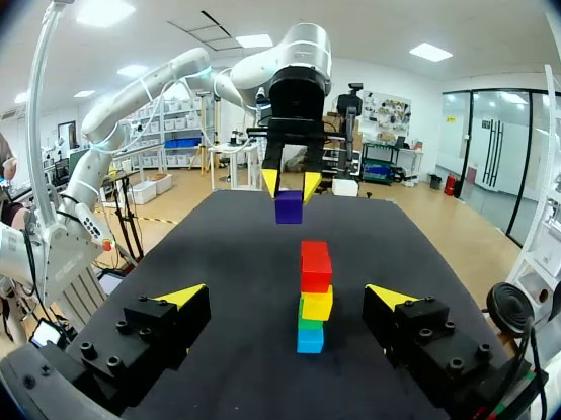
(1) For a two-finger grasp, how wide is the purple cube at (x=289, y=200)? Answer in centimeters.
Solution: 3.0 cm
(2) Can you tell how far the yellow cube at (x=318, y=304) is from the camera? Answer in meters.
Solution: 0.208 m
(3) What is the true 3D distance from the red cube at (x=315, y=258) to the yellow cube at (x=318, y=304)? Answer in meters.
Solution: 0.050 m
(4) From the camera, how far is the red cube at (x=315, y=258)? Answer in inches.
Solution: 9.0 in
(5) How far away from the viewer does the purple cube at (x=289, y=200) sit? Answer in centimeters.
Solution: 23.7 cm
